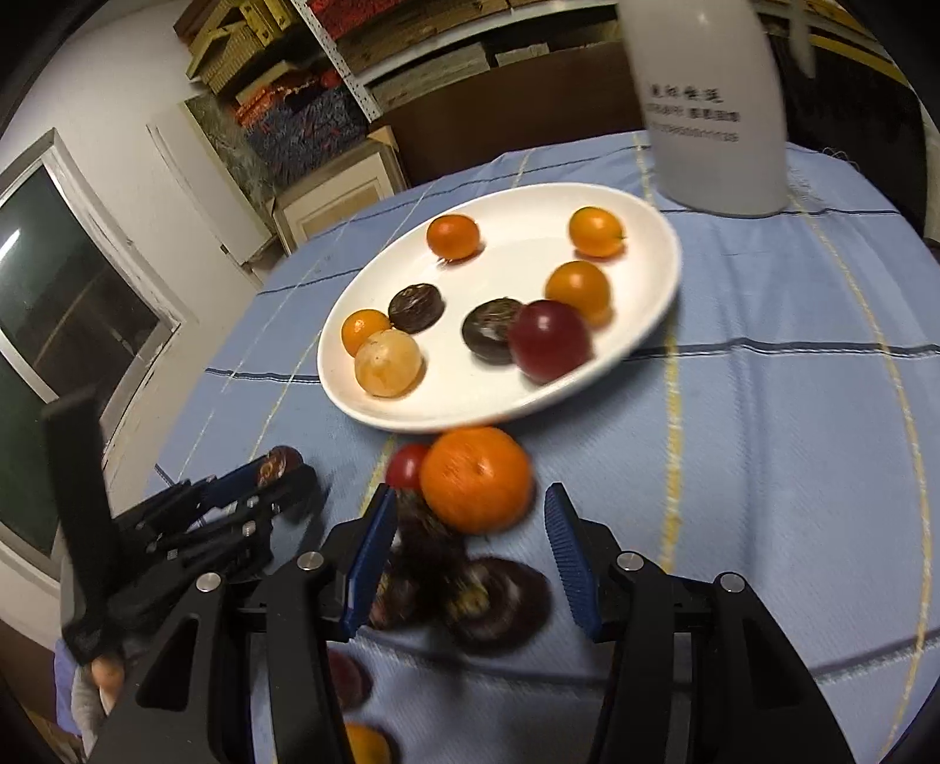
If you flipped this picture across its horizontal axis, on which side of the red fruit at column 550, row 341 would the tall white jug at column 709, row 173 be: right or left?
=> Right
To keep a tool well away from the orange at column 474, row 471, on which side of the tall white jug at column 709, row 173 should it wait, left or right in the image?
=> Right
